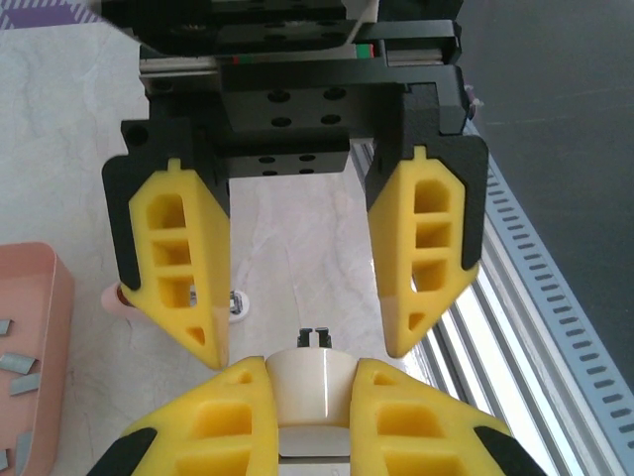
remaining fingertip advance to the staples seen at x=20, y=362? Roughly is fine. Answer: 6 in
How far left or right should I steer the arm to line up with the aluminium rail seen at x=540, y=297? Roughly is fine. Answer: right: 8 in
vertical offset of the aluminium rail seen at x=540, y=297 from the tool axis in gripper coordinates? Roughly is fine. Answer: down: 5 in
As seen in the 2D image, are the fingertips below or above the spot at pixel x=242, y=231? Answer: below
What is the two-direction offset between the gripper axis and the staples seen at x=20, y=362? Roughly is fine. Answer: left: 9 in; down: 6 in
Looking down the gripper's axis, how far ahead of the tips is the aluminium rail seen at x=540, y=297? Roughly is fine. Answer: 9 in
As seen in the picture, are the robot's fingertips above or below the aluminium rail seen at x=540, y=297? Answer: below
